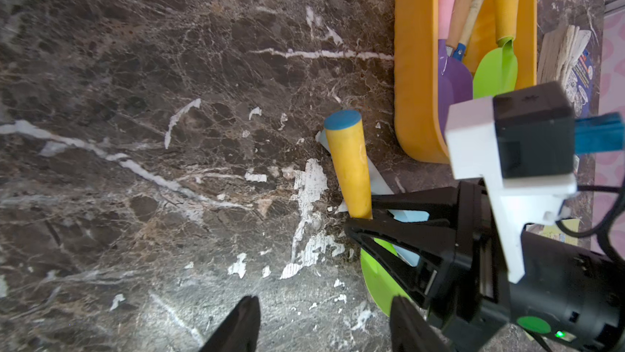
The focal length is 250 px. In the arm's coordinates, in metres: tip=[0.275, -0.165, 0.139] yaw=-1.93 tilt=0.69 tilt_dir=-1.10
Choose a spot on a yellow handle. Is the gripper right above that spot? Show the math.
Yellow handle: pixel (343, 124)
Where the gripper would land: (252, 237)
Error right in the picture ≈ 0.050 m
Error up in the picture ≈ 0.082 m
Picture right, in the arm's axes = (cos(yaw), sin(yaw)) = (cos(-1.93), sin(-1.93)) = (-0.352, -0.936)
Picture up, in the arm's axes = (-sin(yaw), cos(yaw)) = (0.936, -0.352)
Move = error right × picture right + error up × picture up = 0.050 × (-0.352, -0.936) + 0.082 × (0.936, -0.352) = (0.059, -0.076) m
Target = tip + move = (0.275, -0.165) + (0.059, -0.076) = (0.334, -0.241) m
Distance to move = √(0.059² + (-0.076)²) = 0.096 m
Lined up (within 0.02 m)? 0.096 ≥ 0.02, so no
